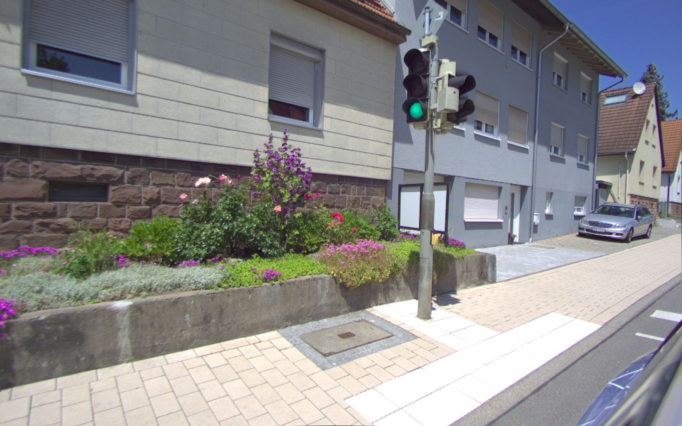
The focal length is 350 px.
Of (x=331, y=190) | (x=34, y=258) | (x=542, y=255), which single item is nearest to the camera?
(x=34, y=258)

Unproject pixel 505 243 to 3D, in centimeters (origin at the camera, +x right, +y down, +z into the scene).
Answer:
(572, 112, 1197)

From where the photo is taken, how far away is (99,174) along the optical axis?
15.8 feet

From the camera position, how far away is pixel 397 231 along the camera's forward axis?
6.99 m

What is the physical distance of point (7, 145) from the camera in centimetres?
423

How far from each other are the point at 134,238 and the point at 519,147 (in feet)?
40.4

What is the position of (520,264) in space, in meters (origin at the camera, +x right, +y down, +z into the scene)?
(4.42, 1.29, 8.46)

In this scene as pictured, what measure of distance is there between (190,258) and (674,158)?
41.3 metres

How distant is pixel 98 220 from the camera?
483 cm

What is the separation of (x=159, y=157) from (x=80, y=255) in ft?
7.04

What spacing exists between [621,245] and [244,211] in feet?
45.9

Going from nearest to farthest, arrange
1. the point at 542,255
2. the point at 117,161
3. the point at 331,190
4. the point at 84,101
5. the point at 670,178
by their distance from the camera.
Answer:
the point at 84,101 < the point at 117,161 < the point at 331,190 < the point at 542,255 < the point at 670,178

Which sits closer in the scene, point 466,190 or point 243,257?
point 243,257

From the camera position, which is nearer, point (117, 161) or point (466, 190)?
point (117, 161)

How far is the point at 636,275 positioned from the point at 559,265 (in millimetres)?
1421

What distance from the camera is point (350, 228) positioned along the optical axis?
16.8 ft

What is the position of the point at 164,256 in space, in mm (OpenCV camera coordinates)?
(-2036, 540, 4166)

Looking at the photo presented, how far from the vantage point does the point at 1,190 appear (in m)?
4.24

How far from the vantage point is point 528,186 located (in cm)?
1313

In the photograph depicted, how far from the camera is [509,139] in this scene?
12023 mm

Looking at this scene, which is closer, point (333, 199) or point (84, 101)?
point (84, 101)

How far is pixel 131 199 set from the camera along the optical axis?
5088 millimetres

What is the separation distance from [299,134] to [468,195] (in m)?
6.35
